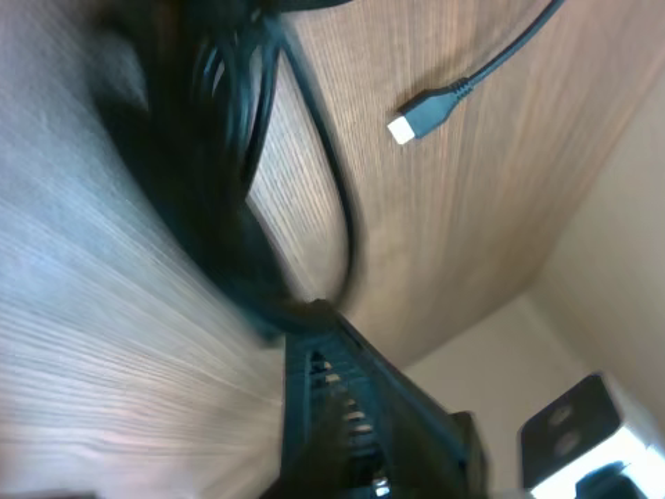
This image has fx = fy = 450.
1. Guess how far the surface at <643, 75> is from the lens. Reply in plain English.
Measured from the camera, the surface at <643, 75> is 38.6 centimeters away.
2. What's nearer the camera in this picture, the surface at <577, 137> or the surface at <143, 143>? Reply in plain English.
The surface at <577, 137> and the surface at <143, 143> differ in depth, and the closer of them is the surface at <143, 143>.
3. quick check: the surface at <279, 21> or the surface at <560, 433> closer to cam? Reply in plain English.
Between the surface at <279, 21> and the surface at <560, 433>, the one that comes first in depth is the surface at <560, 433>.
4. If you measured straight from the surface at <557, 431> to the surface at <279, 21> with a ruler, what would you get? Reply in plain English.
Between the surface at <557, 431> and the surface at <279, 21>, the distance is 19.2 centimeters.
5. Find which of the surface at <481, 302> and the surface at <557, 431> lies farther from the camera. Reply in plain English.
Between the surface at <481, 302> and the surface at <557, 431>, the more distant from the lens is the surface at <481, 302>.
